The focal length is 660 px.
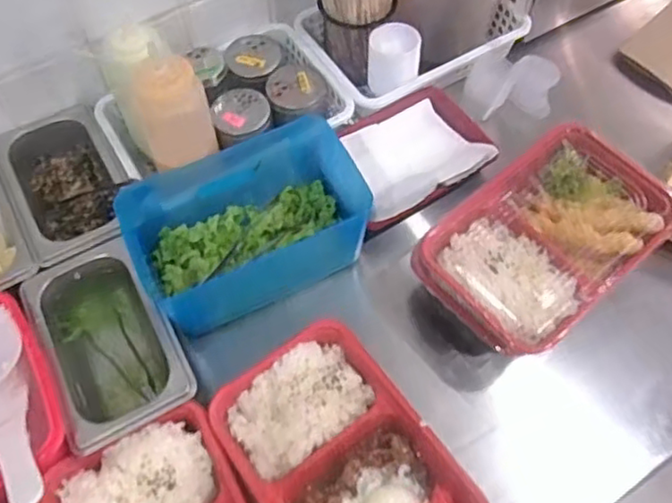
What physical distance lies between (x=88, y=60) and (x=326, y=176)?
0.27 m

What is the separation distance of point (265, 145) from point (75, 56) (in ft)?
0.71

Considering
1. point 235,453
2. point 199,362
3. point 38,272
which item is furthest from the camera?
point 199,362

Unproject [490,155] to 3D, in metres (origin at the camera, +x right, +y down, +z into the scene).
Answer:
(0.158, -0.099, 0.670)

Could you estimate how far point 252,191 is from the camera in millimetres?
713

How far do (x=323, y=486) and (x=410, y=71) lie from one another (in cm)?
44.0

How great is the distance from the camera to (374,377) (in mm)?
581

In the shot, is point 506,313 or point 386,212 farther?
point 386,212

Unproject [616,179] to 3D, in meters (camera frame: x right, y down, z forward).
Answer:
(0.262, -0.068, 0.613)

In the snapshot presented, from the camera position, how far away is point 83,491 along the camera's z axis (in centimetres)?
54.1

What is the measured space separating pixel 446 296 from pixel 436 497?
6.38 inches

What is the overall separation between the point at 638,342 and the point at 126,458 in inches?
18.26

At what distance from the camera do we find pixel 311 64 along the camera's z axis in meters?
0.74

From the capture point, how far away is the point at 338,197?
0.67 meters

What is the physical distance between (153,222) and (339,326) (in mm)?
213

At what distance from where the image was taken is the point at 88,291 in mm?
612

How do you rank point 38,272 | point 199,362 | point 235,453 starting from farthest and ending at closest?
point 199,362
point 38,272
point 235,453

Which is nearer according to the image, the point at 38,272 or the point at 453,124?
the point at 38,272

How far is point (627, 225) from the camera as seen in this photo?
586mm

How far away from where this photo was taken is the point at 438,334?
66.9cm

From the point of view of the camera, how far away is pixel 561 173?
63.0cm

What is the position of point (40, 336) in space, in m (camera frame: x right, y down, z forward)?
(-0.253, 0.072, 0.576)
